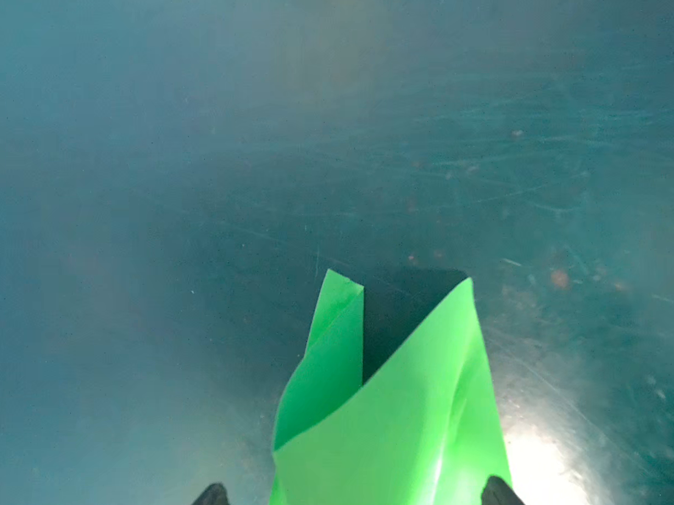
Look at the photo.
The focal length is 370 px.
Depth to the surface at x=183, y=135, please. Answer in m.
0.16 m
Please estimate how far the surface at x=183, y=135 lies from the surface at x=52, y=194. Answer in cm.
7 cm
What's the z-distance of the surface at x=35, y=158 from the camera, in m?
0.18 m
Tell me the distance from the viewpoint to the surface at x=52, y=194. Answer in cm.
18 cm
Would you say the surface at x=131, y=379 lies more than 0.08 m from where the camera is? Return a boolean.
true
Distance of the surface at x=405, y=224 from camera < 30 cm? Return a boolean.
true
